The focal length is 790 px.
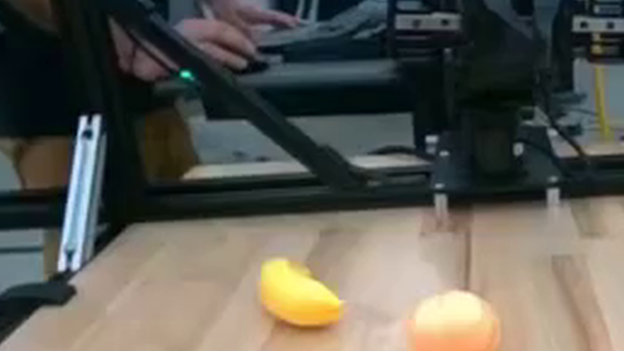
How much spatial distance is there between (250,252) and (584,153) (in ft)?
1.128

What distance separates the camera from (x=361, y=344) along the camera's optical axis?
52.1 cm

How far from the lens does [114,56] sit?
2.576ft

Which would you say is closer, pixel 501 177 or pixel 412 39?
pixel 412 39

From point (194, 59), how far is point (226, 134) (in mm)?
231

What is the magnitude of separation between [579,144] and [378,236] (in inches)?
10.40

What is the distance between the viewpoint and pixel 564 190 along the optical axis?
74.2cm

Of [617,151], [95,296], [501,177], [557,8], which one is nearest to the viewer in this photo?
[557,8]

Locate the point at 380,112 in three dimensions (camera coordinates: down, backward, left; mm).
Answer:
(-80, -1029, -92)

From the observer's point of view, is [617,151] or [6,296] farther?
[617,151]

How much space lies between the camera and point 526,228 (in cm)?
67.7

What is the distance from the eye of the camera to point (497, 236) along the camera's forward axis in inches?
26.27

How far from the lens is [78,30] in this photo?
2.495 ft

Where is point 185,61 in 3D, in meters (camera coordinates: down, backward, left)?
(-0.101, -0.769, 0.110)

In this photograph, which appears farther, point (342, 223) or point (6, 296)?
point (342, 223)

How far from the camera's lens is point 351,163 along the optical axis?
2.633ft

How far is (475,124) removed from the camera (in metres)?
0.737

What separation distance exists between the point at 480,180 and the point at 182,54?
11.64 inches

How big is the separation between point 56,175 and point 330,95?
331 millimetres

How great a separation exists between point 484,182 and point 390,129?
0.306 meters

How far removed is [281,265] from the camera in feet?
1.906

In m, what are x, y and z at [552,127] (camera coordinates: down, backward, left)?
(-0.051, -0.769, -0.242)

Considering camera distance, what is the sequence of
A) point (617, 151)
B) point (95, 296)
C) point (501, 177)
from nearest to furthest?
point (95, 296), point (501, 177), point (617, 151)
